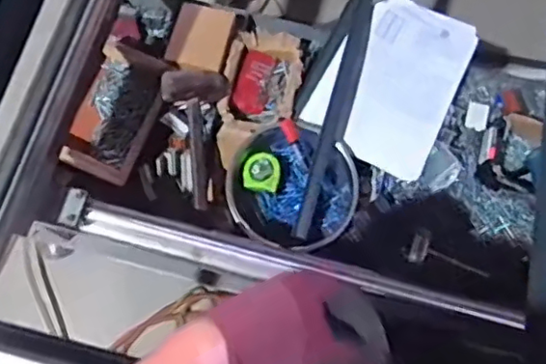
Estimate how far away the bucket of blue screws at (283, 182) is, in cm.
103.6
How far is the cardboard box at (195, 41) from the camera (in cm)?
112.1
